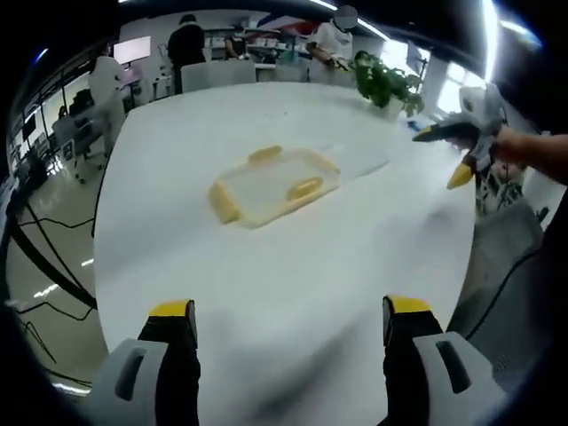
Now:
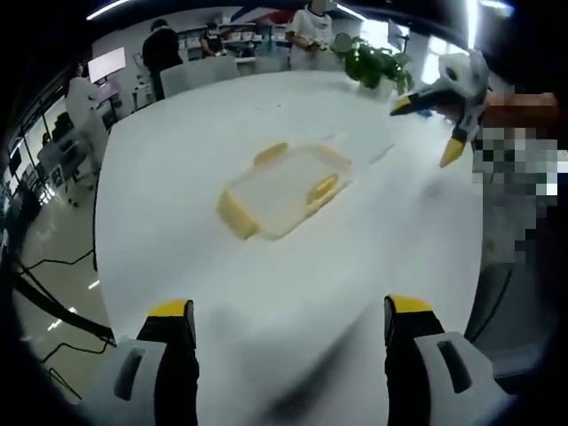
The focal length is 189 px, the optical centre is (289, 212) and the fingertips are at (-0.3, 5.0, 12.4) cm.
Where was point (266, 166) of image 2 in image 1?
[259, 165]
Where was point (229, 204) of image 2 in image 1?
[219, 194]
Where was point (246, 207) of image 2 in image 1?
[234, 198]
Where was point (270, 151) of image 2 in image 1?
[264, 152]
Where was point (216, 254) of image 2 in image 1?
[198, 233]
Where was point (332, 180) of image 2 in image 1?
[314, 182]
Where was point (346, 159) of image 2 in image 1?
[335, 167]
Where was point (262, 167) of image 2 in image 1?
[255, 166]
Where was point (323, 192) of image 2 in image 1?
[304, 192]
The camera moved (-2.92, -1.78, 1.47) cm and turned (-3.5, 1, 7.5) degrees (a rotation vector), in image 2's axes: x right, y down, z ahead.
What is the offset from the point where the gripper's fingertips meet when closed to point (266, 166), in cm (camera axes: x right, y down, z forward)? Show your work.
Match in image 1: (259, 165)
Lens distortion: small
Without the rotation = (259, 165) rotated by (3.5, -1, -7.5) degrees = (248, 157)
Disparity in x = 248 - 266 = -18 px
Pixels from centre = 248 - 289 = -41 px
Depth = (focal length × move right - pixels from centre × move ahead) / disparity = (189 × (-2.92) - (-41) × 1.47) / (-18) = (-551.88 - (-60.27)) / (-18) = -491.61 / (-18) = 27.3 cm
Right of the camera ≈ -3.4 cm
Down from the camera ≈ -6.9 cm
From the fingertips = (right, down, depth) - fingertips = (-3.4, -6.9, 27.3) - (-0.3, 5.0, 12.4) = (-3.1, -11.9, 14.9) cm
Between the fingers? no
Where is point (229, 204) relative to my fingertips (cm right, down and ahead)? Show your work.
Match in image 1: (219, 194)
Lens distortion: too large to triangulate
Estimated depth ≈ 21.6 cm
Right of the camera ≈ -7.2 cm
Down from the camera ≈ -1.0 cm
From the fingertips = (right, down, depth) - fingertips = (-7.2, -1.0, 21.6) - (-0.3, 5.0, 12.4) = (-6.9, -6.0, 9.2) cm
Between the fingers? no
